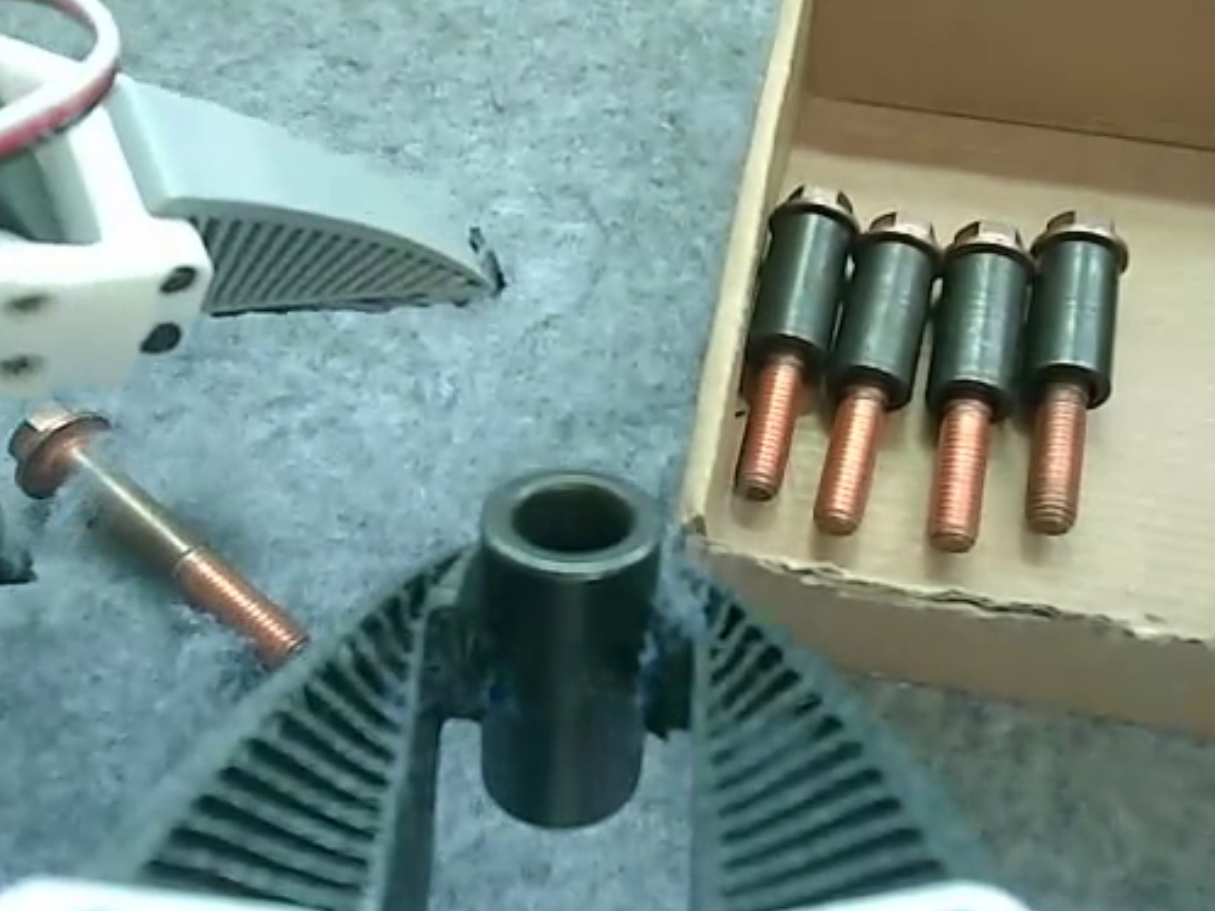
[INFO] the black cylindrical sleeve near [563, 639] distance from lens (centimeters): 11
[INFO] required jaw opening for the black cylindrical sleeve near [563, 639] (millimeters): 17
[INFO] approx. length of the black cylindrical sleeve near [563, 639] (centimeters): 4
